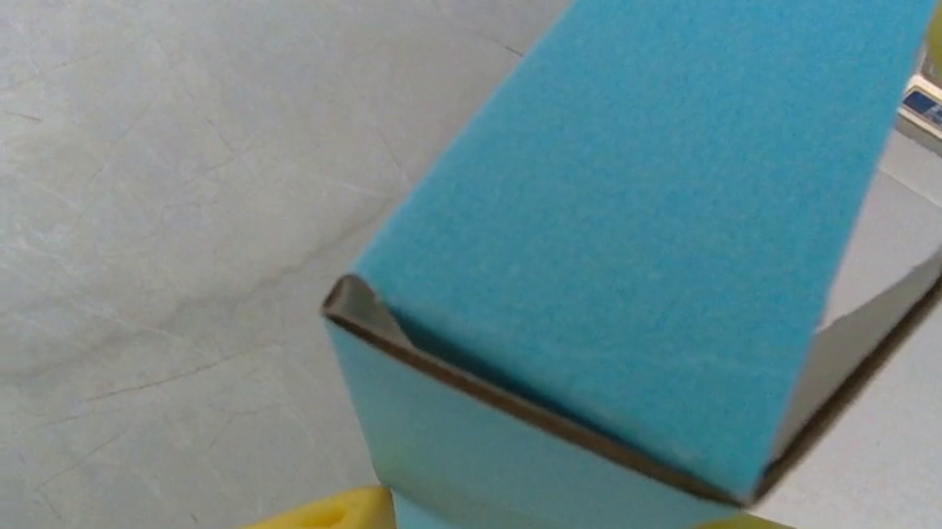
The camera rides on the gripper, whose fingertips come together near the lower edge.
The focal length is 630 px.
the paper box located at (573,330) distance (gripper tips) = 5.5 cm.
